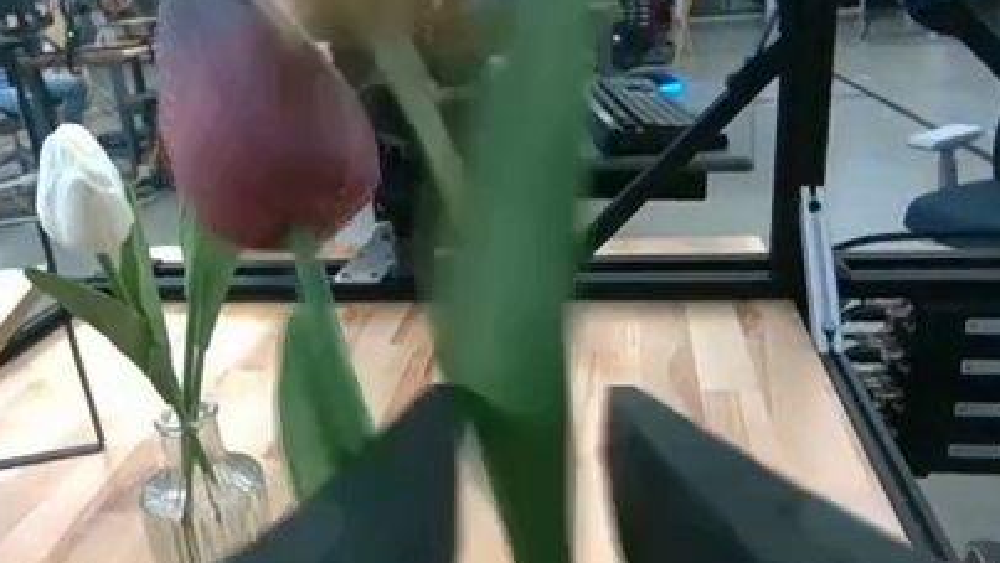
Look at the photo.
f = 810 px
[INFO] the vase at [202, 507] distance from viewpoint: 38.9 centimetres
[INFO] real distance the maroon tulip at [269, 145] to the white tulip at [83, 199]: 19.6 centimetres
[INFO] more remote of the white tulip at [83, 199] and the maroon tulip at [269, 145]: The white tulip
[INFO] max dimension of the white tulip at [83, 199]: 4.6 centimetres
